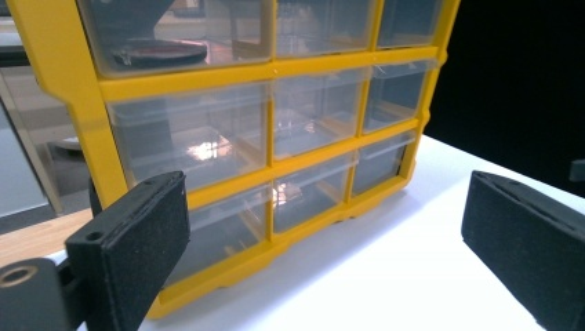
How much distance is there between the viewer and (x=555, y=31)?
81.2 cm

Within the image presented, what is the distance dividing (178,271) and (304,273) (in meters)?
0.130

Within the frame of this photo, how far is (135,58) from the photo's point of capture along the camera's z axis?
6.85 inches

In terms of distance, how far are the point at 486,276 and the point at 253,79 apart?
1.089 ft

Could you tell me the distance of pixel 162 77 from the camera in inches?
7.22

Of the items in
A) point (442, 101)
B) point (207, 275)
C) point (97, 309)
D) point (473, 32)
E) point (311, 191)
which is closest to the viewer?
point (97, 309)

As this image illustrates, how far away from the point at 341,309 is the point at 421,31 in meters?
0.318

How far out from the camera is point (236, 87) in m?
0.219

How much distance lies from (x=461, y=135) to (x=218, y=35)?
108.8 cm

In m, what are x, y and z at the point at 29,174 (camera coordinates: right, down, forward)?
(-1.032, 0.035, 1.162)

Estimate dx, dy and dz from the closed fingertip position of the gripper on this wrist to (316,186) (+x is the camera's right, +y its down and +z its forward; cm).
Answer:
(1.7, 1.7, 23.4)

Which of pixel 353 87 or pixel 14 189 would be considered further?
pixel 14 189

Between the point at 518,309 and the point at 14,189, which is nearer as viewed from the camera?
the point at 518,309

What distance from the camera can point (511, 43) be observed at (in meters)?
0.890

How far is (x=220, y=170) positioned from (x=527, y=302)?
0.214 metres

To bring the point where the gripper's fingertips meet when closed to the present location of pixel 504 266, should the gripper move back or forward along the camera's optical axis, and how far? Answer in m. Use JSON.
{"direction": "back", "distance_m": 0.033}

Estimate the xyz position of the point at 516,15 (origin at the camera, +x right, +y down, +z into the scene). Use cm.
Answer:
(65.1, -43.7, 86.6)

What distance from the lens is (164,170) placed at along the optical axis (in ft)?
0.714

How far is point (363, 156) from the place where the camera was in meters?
0.358

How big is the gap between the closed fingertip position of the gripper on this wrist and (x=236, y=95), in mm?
133

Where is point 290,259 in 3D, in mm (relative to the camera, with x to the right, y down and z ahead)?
(-3, 107, 339)

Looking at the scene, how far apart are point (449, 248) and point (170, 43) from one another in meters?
0.373

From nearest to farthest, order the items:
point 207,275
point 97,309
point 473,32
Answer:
point 97,309
point 207,275
point 473,32

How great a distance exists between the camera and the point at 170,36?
0.181 m

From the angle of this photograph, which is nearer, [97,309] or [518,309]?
[97,309]

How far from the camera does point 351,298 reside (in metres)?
0.302

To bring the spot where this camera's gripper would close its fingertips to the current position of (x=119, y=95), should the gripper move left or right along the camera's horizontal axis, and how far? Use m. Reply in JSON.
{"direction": "left", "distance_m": 0.110}
